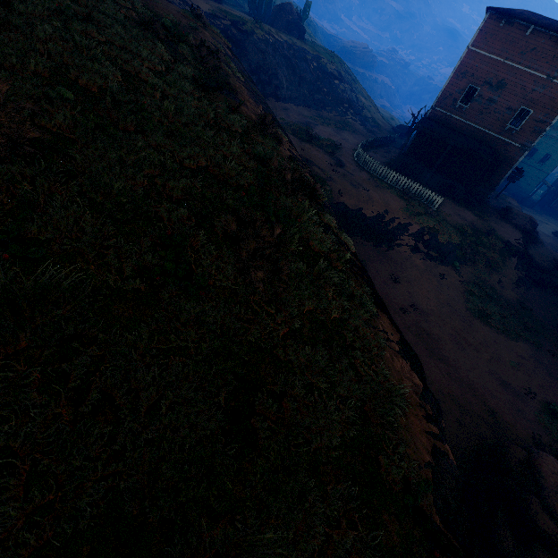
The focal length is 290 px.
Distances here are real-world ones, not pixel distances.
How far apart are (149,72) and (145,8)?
7066 mm

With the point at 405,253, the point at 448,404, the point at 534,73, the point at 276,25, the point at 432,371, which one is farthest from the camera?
the point at 276,25

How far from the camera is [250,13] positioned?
141 ft

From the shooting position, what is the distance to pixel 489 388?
40.2 ft

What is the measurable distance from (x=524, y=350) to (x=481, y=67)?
20409 millimetres

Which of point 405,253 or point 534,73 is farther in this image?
point 534,73

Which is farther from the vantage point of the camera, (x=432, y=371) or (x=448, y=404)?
(x=432, y=371)

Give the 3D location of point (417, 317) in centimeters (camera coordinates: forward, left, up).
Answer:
(1427, -687, -194)

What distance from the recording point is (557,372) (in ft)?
48.4

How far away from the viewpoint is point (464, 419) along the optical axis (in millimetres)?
10603

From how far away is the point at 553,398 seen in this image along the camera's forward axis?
13121 millimetres

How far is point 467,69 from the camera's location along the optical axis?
71.0ft

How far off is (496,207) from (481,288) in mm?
13610

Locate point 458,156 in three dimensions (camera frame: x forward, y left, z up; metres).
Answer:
(24.25, -15.12, 10.29)

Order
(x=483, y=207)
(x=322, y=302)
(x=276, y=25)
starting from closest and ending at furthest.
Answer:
(x=322, y=302) < (x=483, y=207) < (x=276, y=25)

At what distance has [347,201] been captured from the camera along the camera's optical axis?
18403mm

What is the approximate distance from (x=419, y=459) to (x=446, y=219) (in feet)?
70.5

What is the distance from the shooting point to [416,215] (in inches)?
775

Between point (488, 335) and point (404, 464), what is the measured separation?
49.0ft

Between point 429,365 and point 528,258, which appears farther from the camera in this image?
point 528,258

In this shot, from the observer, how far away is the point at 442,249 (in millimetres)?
19324

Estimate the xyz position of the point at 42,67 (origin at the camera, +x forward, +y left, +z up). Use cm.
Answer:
(449, 372, 333)

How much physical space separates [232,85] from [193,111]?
578 centimetres
